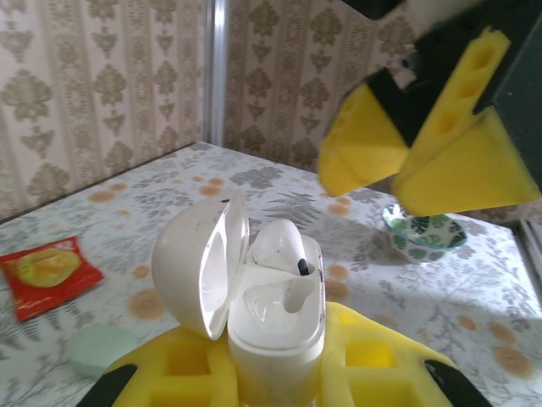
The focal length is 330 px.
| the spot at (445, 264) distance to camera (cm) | 49.3 |
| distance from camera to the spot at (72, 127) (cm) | 53.1 |
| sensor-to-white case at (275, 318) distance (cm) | 6.7 |
